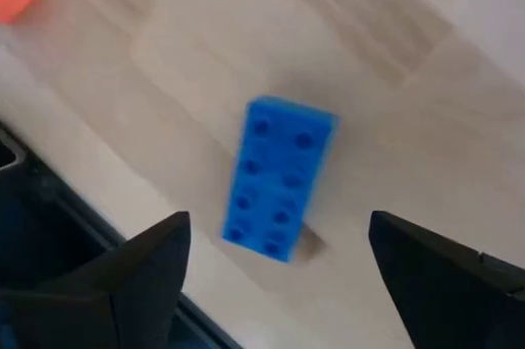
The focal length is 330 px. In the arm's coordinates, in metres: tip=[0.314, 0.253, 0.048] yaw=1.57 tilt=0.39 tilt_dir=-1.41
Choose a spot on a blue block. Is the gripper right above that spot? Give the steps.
Blue block: pixel (276, 178)
Going straight down, the gripper lands at: (295, 196)
Gap right in the image ≈ -0.008 m
Gap up in the image ≈ 0.006 m
Image right, in the arm's axes = (cos(yaw), sin(yaw)) = (cos(1.57), sin(1.57)) = (0.001, 1.000)
Image up, in the arm's axes = (-sin(yaw), cos(yaw)) = (-1.000, 0.001)
Move = gap right × image right + gap up × image up = -0.008 × (0.001, 1.000) + 0.006 × (-1.000, 0.001) = (-0.006, -0.008) m
Target = tip + move = (0.314, 0.253) + (-0.006, -0.008) = (0.308, 0.245) m
Length of the move = √((-0.006)² + (-0.008)²) = 0.010 m
Lined up (within 0.02 m)? 0.010 < 0.02, so yes
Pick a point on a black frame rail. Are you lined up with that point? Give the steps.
Black frame rail: pixel (57, 192)
Going straight down, the gripper lands at: (295, 196)
Gap right in the image ≈ -0.154 m
Gap up in the image ≈ -0.037 m
Image right, in the arm's axes = (cos(yaw), sin(yaw)) = (cos(1.57), sin(1.57)) = (0.001, 1.000)
Image up, in the arm's axes = (-sin(yaw), cos(yaw)) = (-1.000, 0.001)
Move = gap right × image right + gap up × image up = -0.154 × (0.001, 1.000) + (-0.037) × (-1.000, 0.001) = (0.037, -0.154) m
Target = tip + move = (0.314, 0.253) + (0.037, -0.154) = (0.351, 0.099) m
Length of the move = √(0.037² + (-0.154)²) = 0.158 m
Lined up (within 0.02 m)? 0.158 ≥ 0.02, so no
